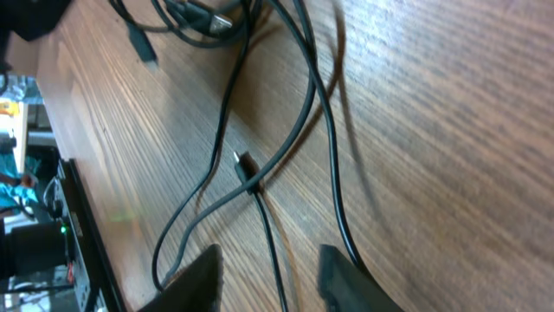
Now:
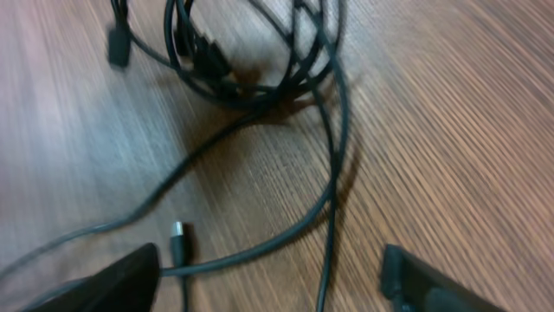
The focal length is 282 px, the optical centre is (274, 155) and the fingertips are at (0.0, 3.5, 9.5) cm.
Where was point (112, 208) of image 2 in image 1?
[200, 170]
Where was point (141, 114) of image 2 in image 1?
[189, 95]
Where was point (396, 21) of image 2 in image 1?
out of view
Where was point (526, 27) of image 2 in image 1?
out of view
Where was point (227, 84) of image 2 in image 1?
[218, 26]
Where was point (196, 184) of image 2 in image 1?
[236, 119]
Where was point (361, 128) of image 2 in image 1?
out of view
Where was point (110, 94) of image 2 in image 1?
[168, 94]
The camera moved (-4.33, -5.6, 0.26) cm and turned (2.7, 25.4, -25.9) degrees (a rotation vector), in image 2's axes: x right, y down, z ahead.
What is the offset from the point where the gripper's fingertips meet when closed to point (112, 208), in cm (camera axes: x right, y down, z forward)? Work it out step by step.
In image 1: (200, 170)
Lens distortion: small
Without the rotation = (200, 170) rotated by (-2.7, -25.4, 25.9) degrees = (39, 113)
Parallax in y = 113 − 208 = -95 px
Pixels from centre = 113 − 155 = -42 px
Depth = (focal length × move down − pixels from centre × move ahead) ÷ parallax = (282 × (-5.6) − (-42) × 0.26) ÷ (-95) = (-1579.2 − (-10.92)) ÷ (-95) = -1568.28 ÷ (-95) = 16.5 cm
Right of the camera = (x − centre x) × depth ÷ focal length = (112 − 274) × 16.5 ÷ 282 = -9.5 cm
Down from the camera = (y − centre y) × depth ÷ focal length = (208 − 155) × 16.5 ÷ 282 = 3.1 cm
Offset = (right, down, depth) − fingertips = (-9.5, 3.1, 16.5) − (0.0, 3.5, 9.5) = (-9.5, -0.4, 7.0) cm
Is that point where the fingertips would close? no
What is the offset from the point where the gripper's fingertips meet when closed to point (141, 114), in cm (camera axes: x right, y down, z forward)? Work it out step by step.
In image 1: (189, 95)
Lens distortion: small
Without the rotation = (189, 95) rotated by (-2.7, -25.4, 25.9) degrees = (73, 25)
Parallax in y = 25 − 114 = -89 px
Pixels from centre = 25 − 155 = -130 px
Depth = (focal length × move down − pixels from centre × move ahead) ÷ parallax = (282 × (-5.6) − (-130) × 0.26) ÷ (-89) = (-1579.2 − (-33.8)) ÷ (-89) = -1545.4 ÷ (-89) = 17.4 cm
Right of the camera = (x − centre x) × depth ÷ focal length = (141 − 274) × 17.4 ÷ 282 = -8.2 cm
Down from the camera = (y − centre y) × depth ÷ focal length = (114 − 155) × 17.4 ÷ 282 = -2.5 cm
Offset = (right, down, depth) − fingertips = (-8.2, -2.5, 17.4) − (0.0, 3.5, 9.5) = (-8.2, -6.0, 7.9) cm
Is that point where the fingertips would close? no
